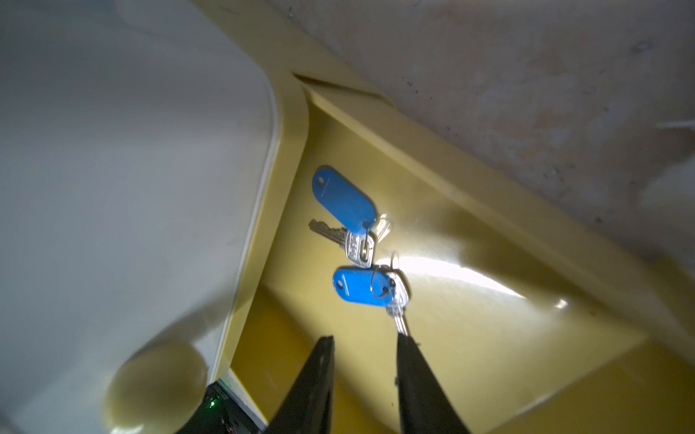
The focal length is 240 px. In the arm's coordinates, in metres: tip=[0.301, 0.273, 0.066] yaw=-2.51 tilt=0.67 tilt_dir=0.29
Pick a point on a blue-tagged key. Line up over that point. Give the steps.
Blue-tagged key: pixel (336, 193)
Going straight down, the gripper lands at: (419, 285)
Error right in the picture ≈ -0.054 m
Error up in the picture ≈ 0.045 m
Picture right, in the arm's axes = (cos(yaw), sin(yaw)) = (cos(-2.51), sin(-2.51)) = (-0.807, -0.590)
Picture up, in the arm's axes = (-sin(yaw), cos(yaw)) = (0.590, -0.807)
Move = error right × picture right + error up × picture up = -0.054 × (-0.807, -0.590) + 0.045 × (0.590, -0.807) = (0.070, -0.004) m
Goal = tip + move = (0.301, 0.273) + (0.070, -0.004) = (0.371, 0.269) m
Length of the move = √(0.070² + (-0.004)²) = 0.070 m
Lined up to begin with (within 0.02 m)? 0.070 ≥ 0.02, so no
